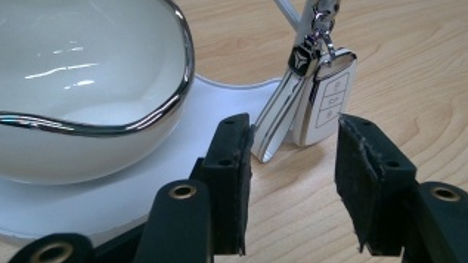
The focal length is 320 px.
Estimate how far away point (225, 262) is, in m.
0.189
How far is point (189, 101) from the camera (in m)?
0.248
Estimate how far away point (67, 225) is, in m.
0.176
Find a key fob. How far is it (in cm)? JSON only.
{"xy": [322, 104], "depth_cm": 21.1}
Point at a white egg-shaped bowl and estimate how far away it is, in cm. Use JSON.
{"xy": [73, 45], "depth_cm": 20.9}
